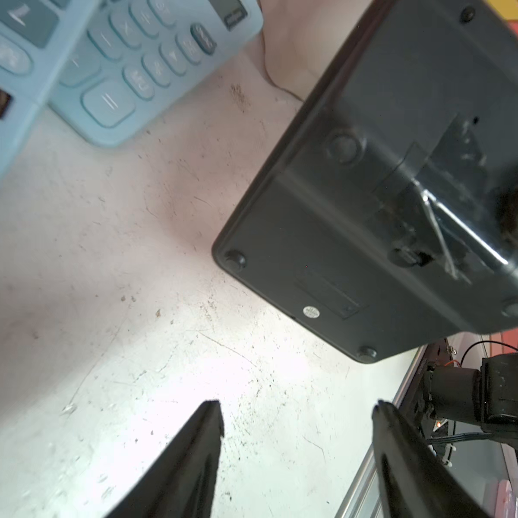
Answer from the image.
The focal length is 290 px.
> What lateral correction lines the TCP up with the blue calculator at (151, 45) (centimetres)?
8.2 cm left
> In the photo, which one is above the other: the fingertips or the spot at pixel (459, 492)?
the fingertips
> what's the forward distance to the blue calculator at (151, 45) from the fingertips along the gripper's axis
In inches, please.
5.4 in
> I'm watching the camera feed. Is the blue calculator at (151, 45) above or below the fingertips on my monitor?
above
